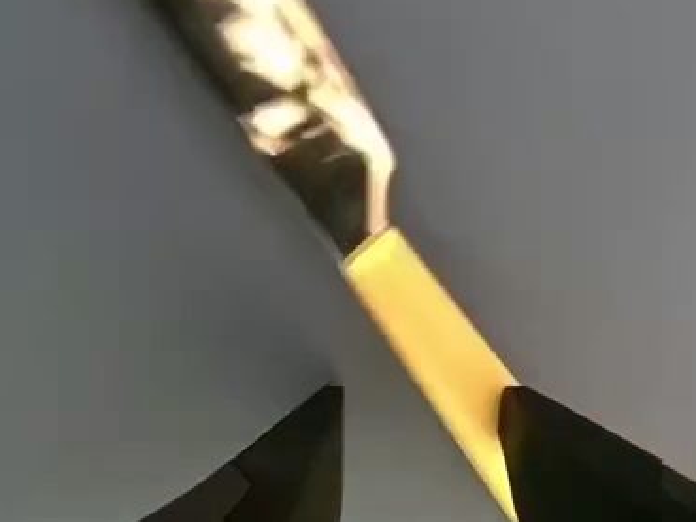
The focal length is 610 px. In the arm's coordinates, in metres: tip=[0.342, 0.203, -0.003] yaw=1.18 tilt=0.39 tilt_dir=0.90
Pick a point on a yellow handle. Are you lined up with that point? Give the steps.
Yellow handle: pixel (415, 326)
Where the gripper would land: (422, 410)
Offset right in the image: about -0.004 m
Offset up in the image: about 0.020 m
Image right, in the arm's axes = (cos(yaw), sin(yaw)) = (cos(1.18), sin(1.18)) = (0.381, 0.925)
Image up, in the arm's axes = (-sin(yaw), cos(yaw)) = (-0.925, 0.381)
Move = offset right * image right + offset up * image up = -0.004 * (0.381, 0.925) + 0.020 * (-0.925, 0.381) = (-0.020, 0.004) m
Target = tip + move = (0.342, 0.203) + (-0.020, 0.004) = (0.322, 0.207) m
Distance to move = sqrt((-0.020)^2 + 0.004^2) = 0.02040 m
Lined up (within 0.02 m)? 0.02040 >= 0.02, so no
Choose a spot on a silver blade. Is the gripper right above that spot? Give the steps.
Silver blade: pixel (266, 72)
Where the gripper would land: (422, 410)
Offset right in the image: about -0.024 m
Offset up in the image: about 0.058 m
Image right, in the arm's axes = (cos(yaw), sin(yaw)) = (cos(1.18), sin(1.18)) = (0.381, 0.925)
Image up, in the arm's axes = (-sin(yaw), cos(yaw)) = (-0.925, 0.381)
Move = offset right * image right + offset up * image up = -0.024 * (0.381, 0.925) + 0.058 * (-0.925, 0.381) = (-0.063, 0.000) m
Target = tip + move = (0.342, 0.203) + (-0.063, 0.000) = (0.279, 0.203) m
Distance to move = sqrt((-0.063)^2 + 0.000^2) = 0.063 m
Lined up (within 0.02 m)? 0.063 >= 0.02, so no
